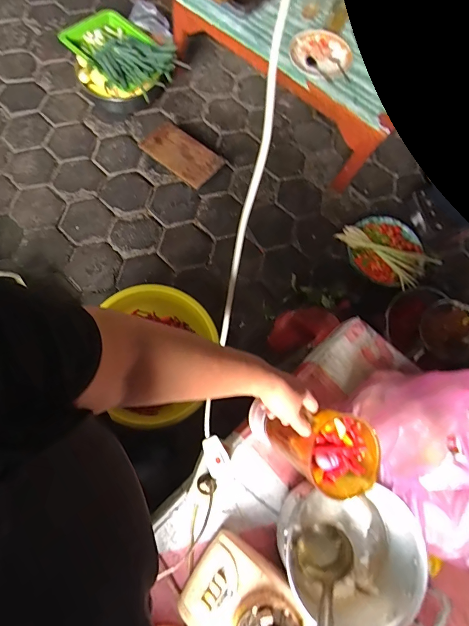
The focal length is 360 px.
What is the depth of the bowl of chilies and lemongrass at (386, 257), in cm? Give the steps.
Opposite edges: (358, 221), (415, 286)
Real span ≈ 31.9 cm
Apparent span = √((415 − 358)² + (286 − 221)²) = 86 px
Distance = focal length × real span ÷ apparent span = 360 × 31.9 ÷ 86 = 133.5 cm
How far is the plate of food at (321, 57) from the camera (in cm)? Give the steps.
Opposite edges: (289, 54), (352, 54)
Real span ≈ 22.0 cm
Apparent span = 352 − 289 = 63 px
Distance = focal length × real span ÷ apparent span = 360 × 22.0 ÷ 63 = 125.7 cm
